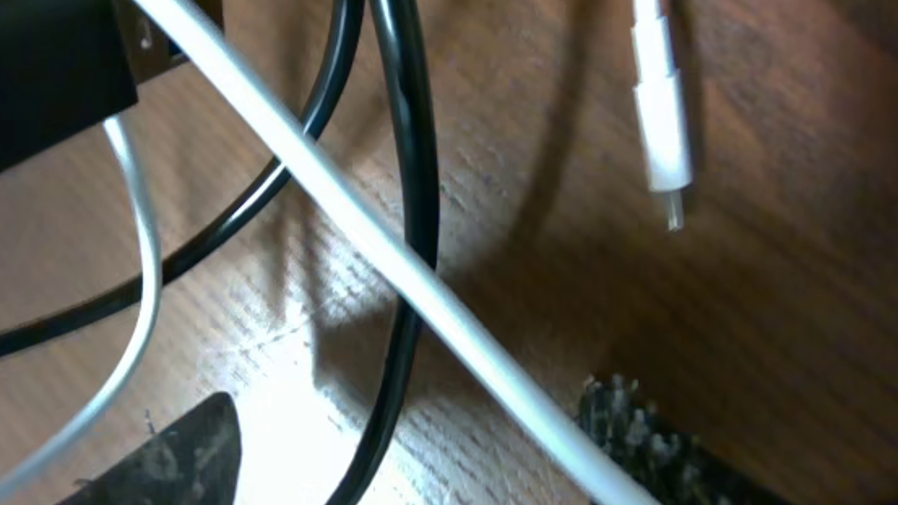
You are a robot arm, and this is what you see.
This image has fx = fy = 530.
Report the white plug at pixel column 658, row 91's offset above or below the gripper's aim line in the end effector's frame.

6.0 cm up.

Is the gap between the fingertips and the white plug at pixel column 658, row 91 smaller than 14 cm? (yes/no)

Yes.

